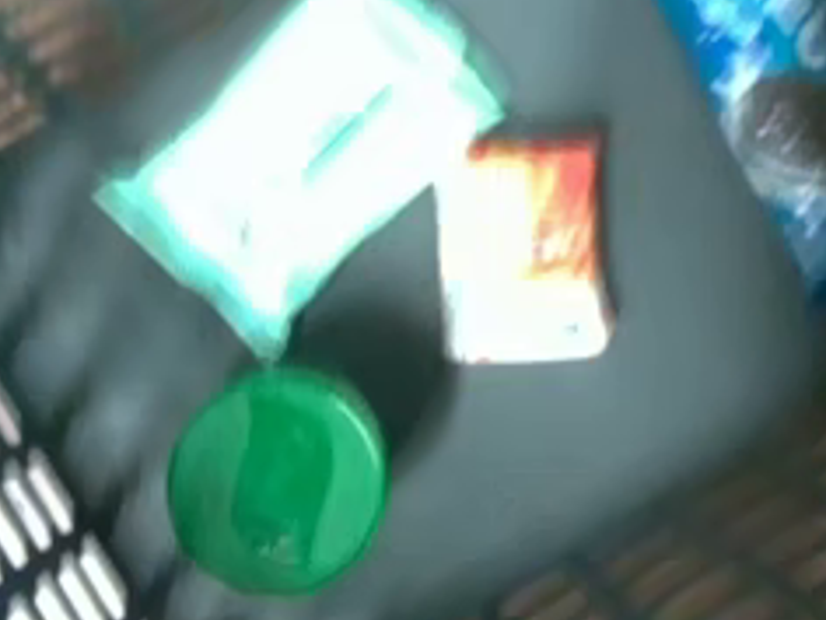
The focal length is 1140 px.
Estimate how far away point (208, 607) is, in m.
0.413
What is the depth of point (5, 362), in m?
0.409
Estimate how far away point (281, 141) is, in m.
0.397
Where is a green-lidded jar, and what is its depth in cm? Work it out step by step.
Location: (281, 453)
Opposite edges: (278, 369), (278, 593)
Size in pixels = 593 - 369 = 224 px
Physical size ≈ 6.5 cm
Depth = focal length * physical size / size in pixels = 1140 * 6.5 / 224 = 33.1 cm
